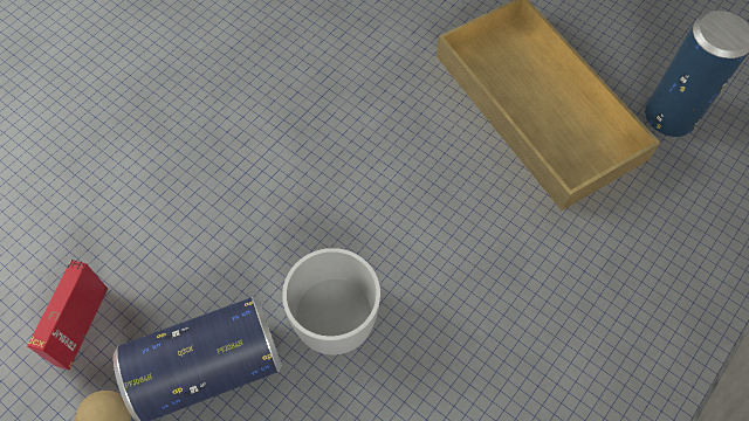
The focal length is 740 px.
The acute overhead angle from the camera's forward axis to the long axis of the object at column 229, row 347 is 67°.
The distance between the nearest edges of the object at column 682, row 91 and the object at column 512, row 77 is 1.0 in.
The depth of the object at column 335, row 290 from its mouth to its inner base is 2.1 in.
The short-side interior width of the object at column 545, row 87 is 4.1 in.
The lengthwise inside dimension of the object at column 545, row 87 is 8.3 in.
